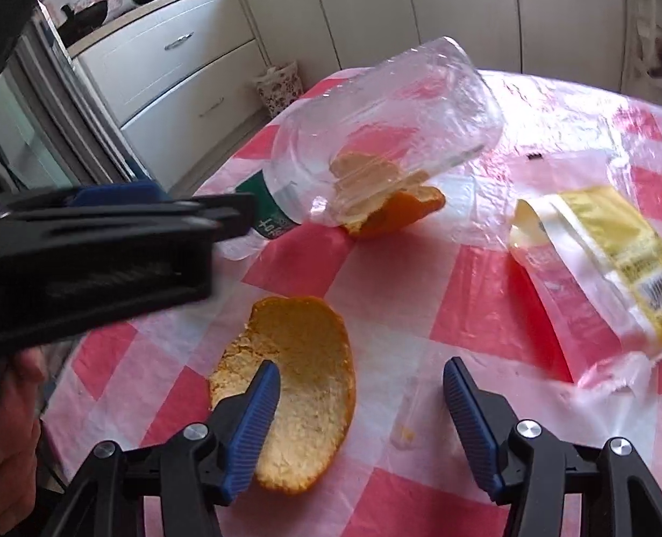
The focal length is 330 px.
Can you tell how far the torn yellow wrapper is from the camera? Use a full sentence.
Answer: By my estimate, the torn yellow wrapper is 10.7cm from the camera.
Using depth, how far is the point at (x=639, y=262) from the point at (x=406, y=86)? Use a full sentence.
Answer: The point at (x=639, y=262) and the point at (x=406, y=86) sit about 13.8cm from each other.
